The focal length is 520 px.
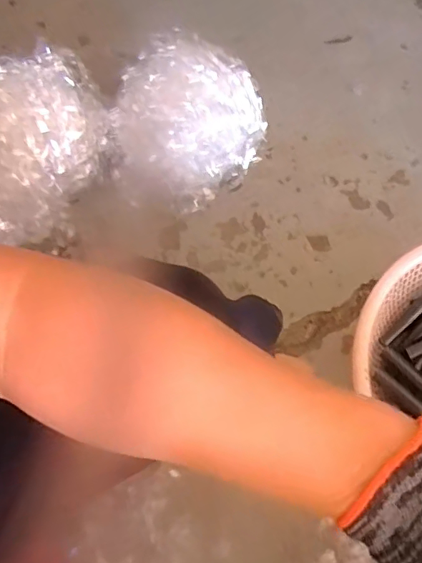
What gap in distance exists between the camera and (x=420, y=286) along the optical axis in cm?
75.5

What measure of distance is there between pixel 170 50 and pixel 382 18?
1.716 ft

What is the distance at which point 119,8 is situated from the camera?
49.15 inches

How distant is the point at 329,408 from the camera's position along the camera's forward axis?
0.240m

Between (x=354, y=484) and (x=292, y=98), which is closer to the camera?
(x=354, y=484)

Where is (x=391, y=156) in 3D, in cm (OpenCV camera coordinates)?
(32.7, -22.8, 89.6)

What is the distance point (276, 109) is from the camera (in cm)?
92.3

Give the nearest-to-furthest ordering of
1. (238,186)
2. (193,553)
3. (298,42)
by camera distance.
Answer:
(193,553)
(238,186)
(298,42)

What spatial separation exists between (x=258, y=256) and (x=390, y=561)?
2.125 feet

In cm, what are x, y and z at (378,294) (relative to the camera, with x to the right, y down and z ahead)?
(23.1, 1.6, 70.0)

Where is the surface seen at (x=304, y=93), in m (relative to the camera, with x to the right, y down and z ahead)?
(0.177, -0.357, 0.939)

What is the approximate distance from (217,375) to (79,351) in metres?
0.065

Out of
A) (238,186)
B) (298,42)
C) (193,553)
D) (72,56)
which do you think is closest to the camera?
(193,553)

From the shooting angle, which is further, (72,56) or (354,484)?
(72,56)

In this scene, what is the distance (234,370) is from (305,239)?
2.032 feet

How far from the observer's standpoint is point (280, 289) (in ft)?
2.718

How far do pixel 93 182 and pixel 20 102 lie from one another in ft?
0.539

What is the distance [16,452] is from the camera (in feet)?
1.200

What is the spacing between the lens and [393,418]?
23.8 cm

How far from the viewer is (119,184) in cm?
82.1

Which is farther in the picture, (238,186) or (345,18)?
(345,18)

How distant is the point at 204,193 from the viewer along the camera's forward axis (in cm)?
81.8

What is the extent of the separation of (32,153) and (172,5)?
73.2cm
